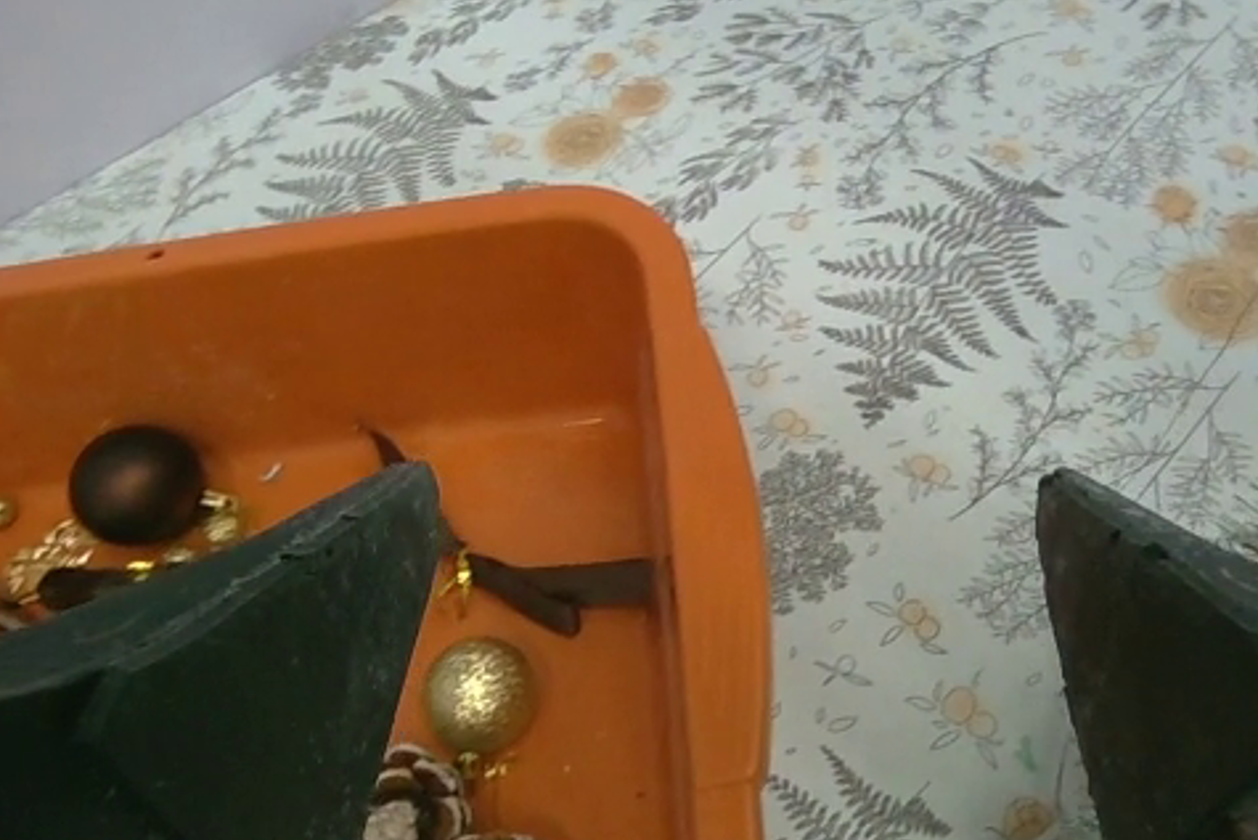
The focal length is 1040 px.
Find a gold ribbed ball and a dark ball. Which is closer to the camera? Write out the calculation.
Gold ribbed ball: pixel (483, 692), depth ≈ 33.7 cm
Dark ball: pixel (136, 483), depth ≈ 38.8 cm
Comparison: 33.7 < 38.8
Closer: gold ribbed ball
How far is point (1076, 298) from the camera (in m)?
0.45
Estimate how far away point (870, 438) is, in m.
0.42
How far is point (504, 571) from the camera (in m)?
0.39
